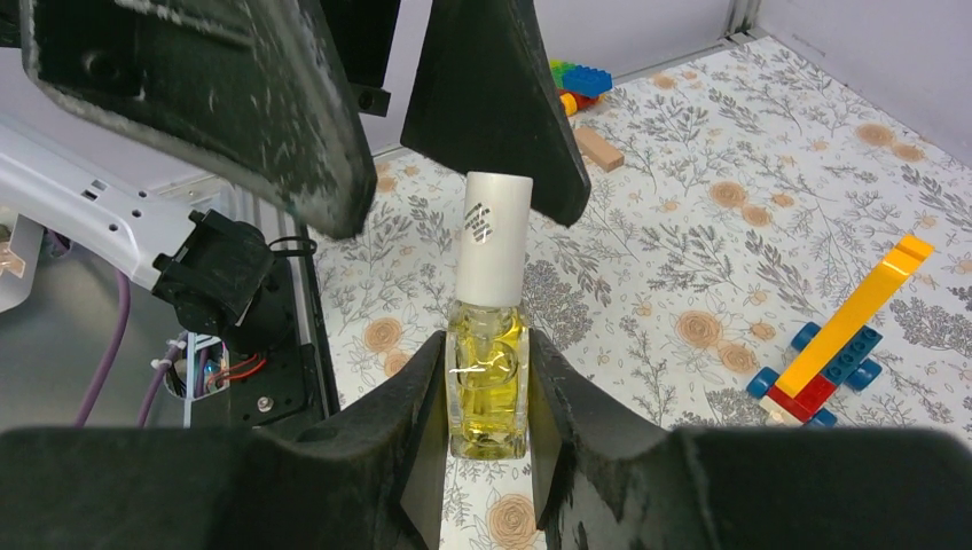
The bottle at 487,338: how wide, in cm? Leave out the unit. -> 1.8
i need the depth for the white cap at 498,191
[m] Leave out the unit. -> 0.109
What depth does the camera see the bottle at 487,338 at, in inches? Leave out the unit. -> 4.6
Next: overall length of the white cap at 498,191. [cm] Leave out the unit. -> 3.0
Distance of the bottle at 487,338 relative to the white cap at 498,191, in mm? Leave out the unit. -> 34
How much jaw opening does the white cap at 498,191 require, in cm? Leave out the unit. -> 1.5
